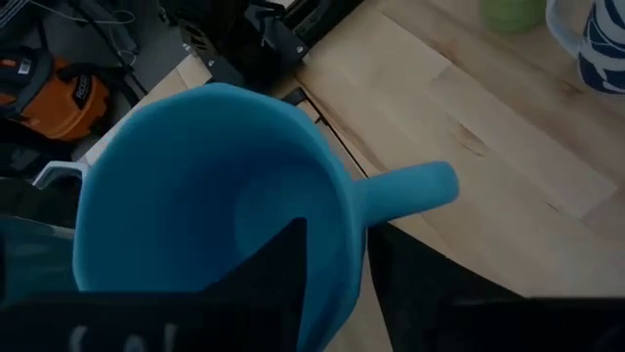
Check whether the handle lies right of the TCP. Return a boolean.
true
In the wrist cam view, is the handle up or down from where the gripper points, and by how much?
up 0.02 m
